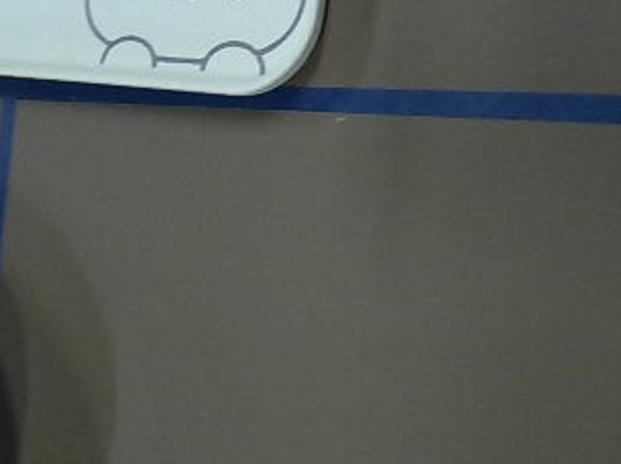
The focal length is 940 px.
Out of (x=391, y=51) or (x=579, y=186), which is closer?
(x=579, y=186)

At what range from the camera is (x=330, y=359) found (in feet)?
1.13

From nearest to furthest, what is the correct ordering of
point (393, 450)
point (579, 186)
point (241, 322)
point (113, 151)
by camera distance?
point (579, 186)
point (393, 450)
point (241, 322)
point (113, 151)

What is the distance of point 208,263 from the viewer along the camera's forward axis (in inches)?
14.63

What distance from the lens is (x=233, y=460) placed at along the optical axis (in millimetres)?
360

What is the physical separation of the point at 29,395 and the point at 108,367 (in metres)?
0.05

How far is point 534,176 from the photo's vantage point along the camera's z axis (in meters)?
0.31

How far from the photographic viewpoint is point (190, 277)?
1.232 ft

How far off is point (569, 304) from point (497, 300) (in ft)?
0.08

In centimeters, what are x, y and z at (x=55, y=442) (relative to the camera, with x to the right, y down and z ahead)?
(-11.1, 9.2, 40.7)

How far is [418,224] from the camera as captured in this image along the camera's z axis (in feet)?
1.08

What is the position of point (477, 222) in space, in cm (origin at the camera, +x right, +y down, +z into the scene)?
(5.7, -0.3, 32.0)

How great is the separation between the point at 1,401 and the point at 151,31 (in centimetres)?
18.2

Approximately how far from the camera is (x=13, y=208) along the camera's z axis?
1.395 ft

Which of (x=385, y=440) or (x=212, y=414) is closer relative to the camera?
(x=385, y=440)

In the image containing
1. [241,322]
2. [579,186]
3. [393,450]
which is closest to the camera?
[579,186]

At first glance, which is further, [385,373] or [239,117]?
[239,117]

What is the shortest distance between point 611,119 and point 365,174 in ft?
0.29

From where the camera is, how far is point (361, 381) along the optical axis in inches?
13.26

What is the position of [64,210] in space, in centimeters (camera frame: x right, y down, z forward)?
(-10.8, -0.9, 41.2)

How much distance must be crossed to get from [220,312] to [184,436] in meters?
0.05

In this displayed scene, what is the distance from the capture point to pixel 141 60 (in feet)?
1.26

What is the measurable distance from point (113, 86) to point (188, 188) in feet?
0.20
